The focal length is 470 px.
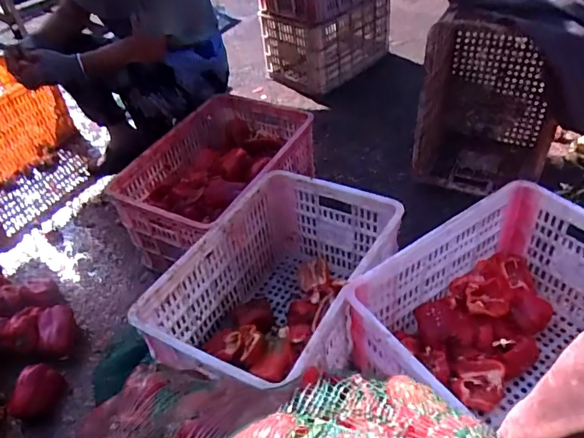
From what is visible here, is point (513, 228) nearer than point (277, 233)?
Yes

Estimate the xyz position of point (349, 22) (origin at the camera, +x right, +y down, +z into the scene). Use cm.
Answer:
(23.1, -78.7, 187.6)

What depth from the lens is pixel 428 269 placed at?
0.979 meters

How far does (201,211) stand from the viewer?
119.8 cm

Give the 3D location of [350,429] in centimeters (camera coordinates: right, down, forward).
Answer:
(5.6, 20.3, 45.2)

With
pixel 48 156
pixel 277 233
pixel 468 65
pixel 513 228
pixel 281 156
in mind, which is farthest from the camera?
pixel 48 156

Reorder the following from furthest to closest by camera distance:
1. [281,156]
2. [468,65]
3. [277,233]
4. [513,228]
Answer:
[468,65] > [277,233] > [281,156] > [513,228]

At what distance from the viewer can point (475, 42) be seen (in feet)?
4.648

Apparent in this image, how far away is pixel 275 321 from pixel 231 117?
0.630 meters

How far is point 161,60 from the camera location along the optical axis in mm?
1292

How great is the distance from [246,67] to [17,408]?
1615 millimetres

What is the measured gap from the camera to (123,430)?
2.154 feet

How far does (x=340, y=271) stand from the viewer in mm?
1238

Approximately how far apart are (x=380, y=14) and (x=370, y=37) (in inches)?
4.20

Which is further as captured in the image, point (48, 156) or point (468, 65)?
point (48, 156)

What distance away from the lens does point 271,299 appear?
3.948 ft

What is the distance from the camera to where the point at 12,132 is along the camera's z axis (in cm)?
165.1

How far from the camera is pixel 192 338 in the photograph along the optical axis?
3.456ft

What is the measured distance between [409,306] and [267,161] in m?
0.505

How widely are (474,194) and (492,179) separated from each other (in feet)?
0.270

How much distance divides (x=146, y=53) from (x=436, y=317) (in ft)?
3.219

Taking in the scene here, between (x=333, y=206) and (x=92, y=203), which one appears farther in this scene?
(x=92, y=203)

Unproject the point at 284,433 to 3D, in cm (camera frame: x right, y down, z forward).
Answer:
(-0.7, 21.8, 47.7)
